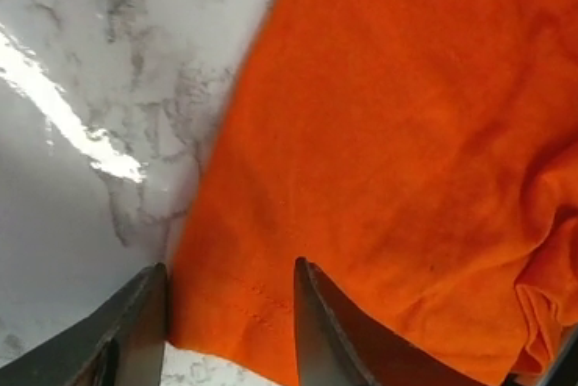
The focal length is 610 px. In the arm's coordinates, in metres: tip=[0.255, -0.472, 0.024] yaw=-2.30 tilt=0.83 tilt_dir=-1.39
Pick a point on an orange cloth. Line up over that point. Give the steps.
Orange cloth: pixel (475, 122)
Going straight down, the gripper lands at: (202, 266)
Gap right in the picture ≈ 0.107 m
Gap up in the picture ≈ 0.029 m
Picture right, in the arm's axes = (cos(yaw), sin(yaw)) = (cos(-2.30), sin(-2.30)) = (-0.666, -0.746)
Picture up, in the arm's axes = (-sin(yaw), cos(yaw)) = (0.746, -0.666)
Move = gap right × picture right + gap up × picture up = 0.107 × (-0.666, -0.746) + 0.029 × (0.746, -0.666) = (-0.050, -0.099) m
Goal = tip + move = (0.255, -0.472) + (-0.050, -0.099) = (0.205, -0.571) m
Distance to move = √((-0.050)² + (-0.099)²) = 0.111 m
Lined up already (within 0.02 m)? 0.111 ≥ 0.02, so no
